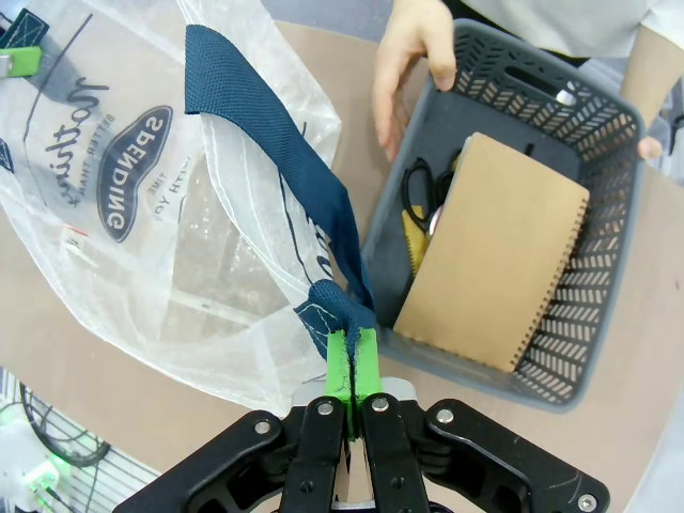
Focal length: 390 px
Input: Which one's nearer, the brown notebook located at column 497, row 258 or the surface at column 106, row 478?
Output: The brown notebook located at column 497, row 258.
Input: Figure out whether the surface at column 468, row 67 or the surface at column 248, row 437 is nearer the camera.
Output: The surface at column 248, row 437.
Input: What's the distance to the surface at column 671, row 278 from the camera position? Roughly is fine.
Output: 395 mm.
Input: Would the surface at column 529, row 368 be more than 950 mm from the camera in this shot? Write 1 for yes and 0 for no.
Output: 0
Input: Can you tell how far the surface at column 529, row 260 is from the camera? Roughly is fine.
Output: 385 mm.
